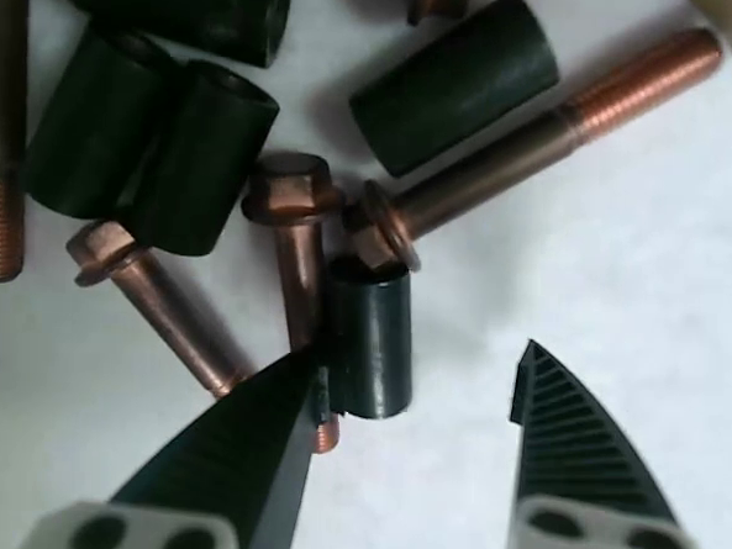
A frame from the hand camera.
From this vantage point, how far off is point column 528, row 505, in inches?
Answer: 3.1 inches
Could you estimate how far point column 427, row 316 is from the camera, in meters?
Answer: 0.126 meters
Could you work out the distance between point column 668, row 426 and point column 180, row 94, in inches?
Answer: 5.2 inches
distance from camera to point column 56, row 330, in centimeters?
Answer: 13.4 centimeters
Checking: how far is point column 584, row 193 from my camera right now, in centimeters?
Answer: 11.1 centimeters
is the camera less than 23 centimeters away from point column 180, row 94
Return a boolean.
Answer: true
